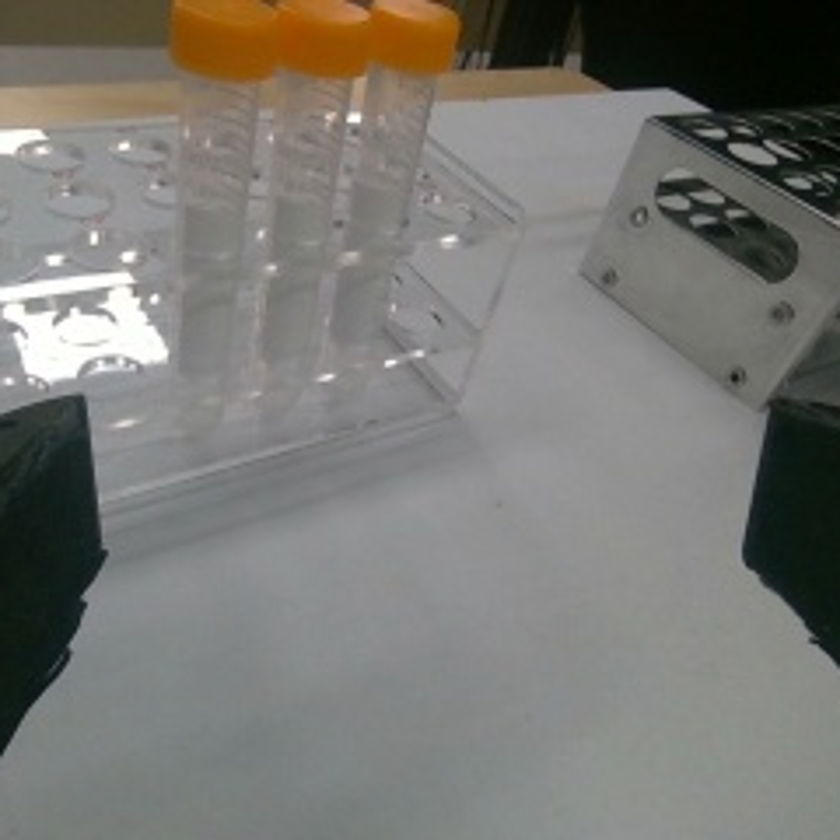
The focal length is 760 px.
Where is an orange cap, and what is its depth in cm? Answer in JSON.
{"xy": [222, 47], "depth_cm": 14.1}
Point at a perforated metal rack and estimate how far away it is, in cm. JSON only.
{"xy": [726, 257], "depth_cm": 28.5}
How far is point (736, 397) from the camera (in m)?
0.293
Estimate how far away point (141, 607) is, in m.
0.183
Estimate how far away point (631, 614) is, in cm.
20.6
